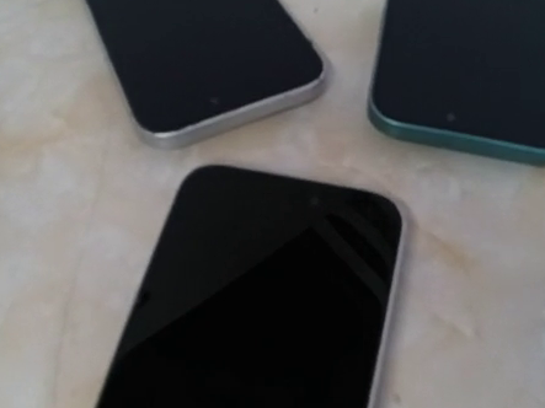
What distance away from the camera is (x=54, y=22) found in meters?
0.255

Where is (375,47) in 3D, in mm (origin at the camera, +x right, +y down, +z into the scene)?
(40, -61, 238)

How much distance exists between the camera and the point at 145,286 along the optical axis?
0.176 metres

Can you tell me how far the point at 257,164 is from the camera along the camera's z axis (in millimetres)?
209

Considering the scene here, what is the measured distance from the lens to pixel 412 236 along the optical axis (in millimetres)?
192

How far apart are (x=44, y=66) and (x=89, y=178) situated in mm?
63

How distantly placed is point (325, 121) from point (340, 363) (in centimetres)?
9.1

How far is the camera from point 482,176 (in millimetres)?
203

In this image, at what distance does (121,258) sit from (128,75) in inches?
2.74

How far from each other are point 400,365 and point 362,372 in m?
0.015

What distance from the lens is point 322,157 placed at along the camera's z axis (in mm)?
210

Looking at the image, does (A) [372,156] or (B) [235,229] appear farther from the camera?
(A) [372,156]

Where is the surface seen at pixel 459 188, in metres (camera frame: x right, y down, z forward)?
(0.061, -0.005, 0.201)

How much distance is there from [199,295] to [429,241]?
72 mm

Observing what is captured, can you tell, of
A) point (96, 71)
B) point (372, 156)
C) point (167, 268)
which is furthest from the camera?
point (96, 71)

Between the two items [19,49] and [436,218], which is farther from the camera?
[19,49]

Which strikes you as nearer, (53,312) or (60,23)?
(53,312)

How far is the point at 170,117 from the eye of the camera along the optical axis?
0.680ft

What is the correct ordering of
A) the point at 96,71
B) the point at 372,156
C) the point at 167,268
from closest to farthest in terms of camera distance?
the point at 167,268, the point at 372,156, the point at 96,71

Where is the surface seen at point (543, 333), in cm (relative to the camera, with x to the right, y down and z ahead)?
(7.9, 3.7, 17.2)

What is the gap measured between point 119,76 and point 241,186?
67 mm

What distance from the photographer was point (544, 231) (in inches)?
7.51

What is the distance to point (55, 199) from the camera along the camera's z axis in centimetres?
20.4
